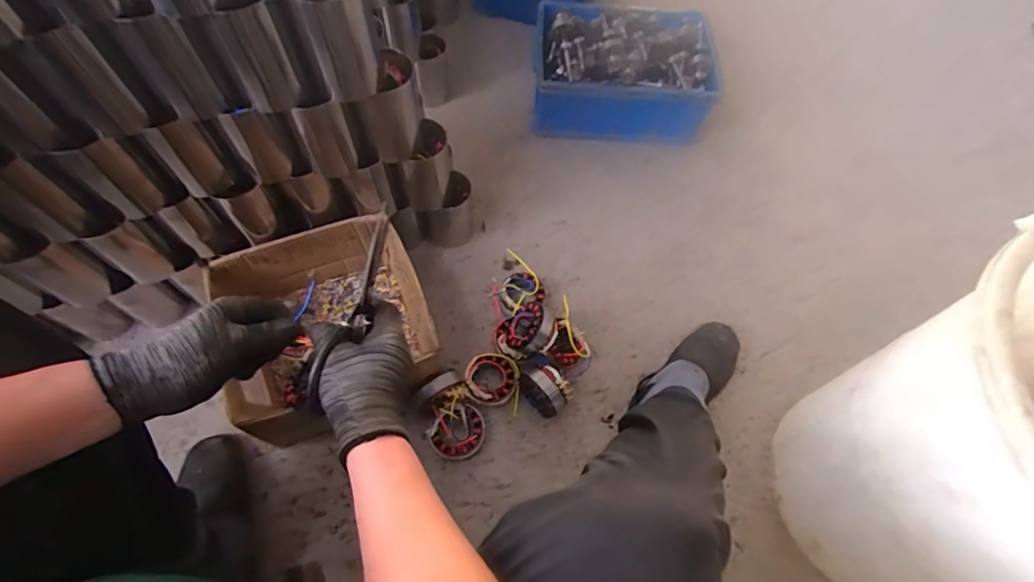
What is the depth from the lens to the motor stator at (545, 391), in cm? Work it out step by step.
Edges: (523, 371), (561, 410)
Real size across the view ~ 9.2 cm
Size in pixels = sqrt((561 - 523)**2 + (410 - 371)**2) = 54 px
Focal length ~ 490 px
Distance from the camera = focal length * real size / size in pixels = 490 * 9.2 / 54 = 83.5 cm
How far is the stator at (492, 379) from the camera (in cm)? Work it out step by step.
Edges: (464, 379), (519, 379)
Real size across the view ~ 9.4 cm
Size in pixels = 519 - 464 = 55 px
Distance from the camera = focal length * real size / size in pixels = 490 * 9.4 / 55 = 83.7 cm
